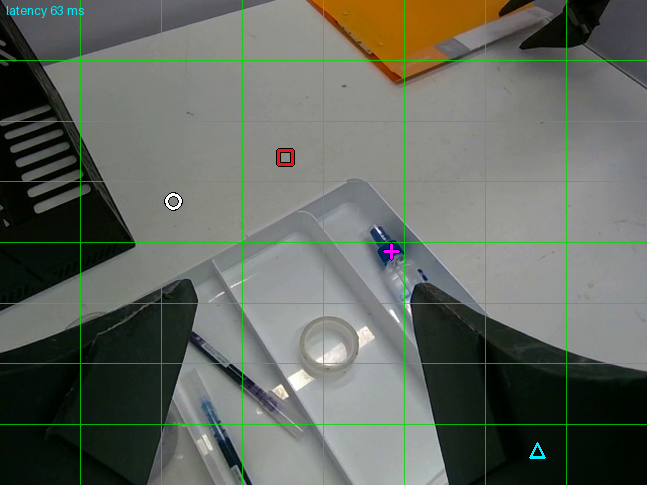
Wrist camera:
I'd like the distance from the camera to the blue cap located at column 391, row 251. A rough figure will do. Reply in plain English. The distance from the camera to the blue cap located at column 391, row 251 comes out to 384 mm.
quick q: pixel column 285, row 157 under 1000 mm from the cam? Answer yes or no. yes
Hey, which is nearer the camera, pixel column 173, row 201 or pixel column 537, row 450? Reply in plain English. Of pixel column 173, row 201 and pixel column 537, row 450, the shallower in depth is pixel column 537, row 450.
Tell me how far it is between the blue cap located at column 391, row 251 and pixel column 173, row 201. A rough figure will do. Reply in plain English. Going straight from the blue cap located at column 391, row 251 to pixel column 173, row 201 covers 238 mm.
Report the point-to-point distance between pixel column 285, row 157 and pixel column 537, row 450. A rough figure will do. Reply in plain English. Pixel column 285, row 157 and pixel column 537, row 450 are 430 mm apart.
